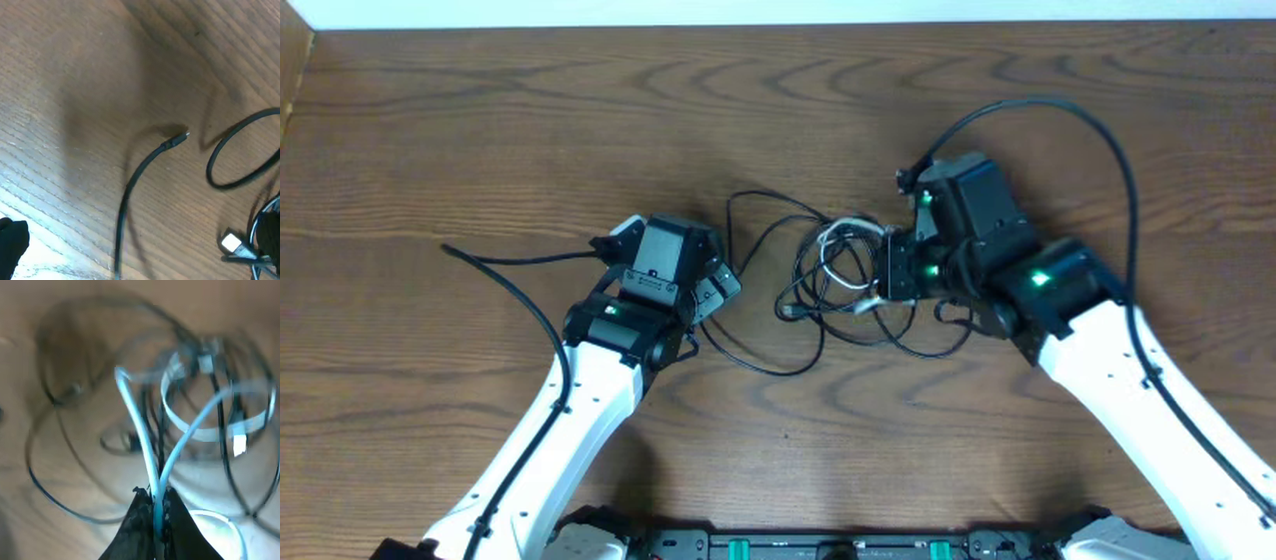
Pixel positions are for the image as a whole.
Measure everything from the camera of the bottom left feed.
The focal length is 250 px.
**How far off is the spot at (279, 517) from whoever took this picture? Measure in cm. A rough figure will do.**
25 cm.

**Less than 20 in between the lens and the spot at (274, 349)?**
Yes.

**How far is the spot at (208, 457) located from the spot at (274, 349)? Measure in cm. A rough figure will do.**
13 cm.

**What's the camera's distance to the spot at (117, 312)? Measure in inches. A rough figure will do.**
13 in.

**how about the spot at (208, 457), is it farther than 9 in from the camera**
Yes.

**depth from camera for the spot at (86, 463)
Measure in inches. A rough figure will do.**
14 in.

